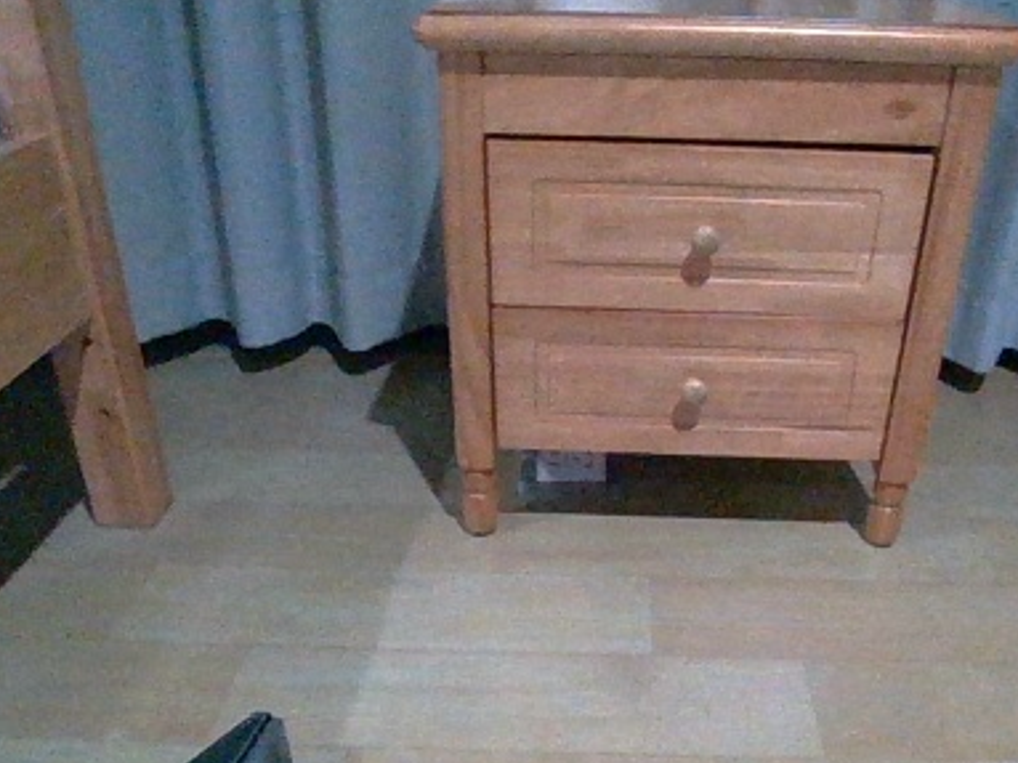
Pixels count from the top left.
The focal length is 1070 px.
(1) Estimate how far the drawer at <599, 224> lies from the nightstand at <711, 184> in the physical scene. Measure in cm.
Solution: 9.8 centimetres
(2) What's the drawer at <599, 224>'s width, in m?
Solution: 0.133 metres
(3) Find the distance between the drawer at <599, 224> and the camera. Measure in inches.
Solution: 35.0 inches
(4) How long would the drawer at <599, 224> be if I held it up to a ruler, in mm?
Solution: 360 millimetres
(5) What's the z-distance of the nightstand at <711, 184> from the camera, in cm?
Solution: 87.3 centimetres
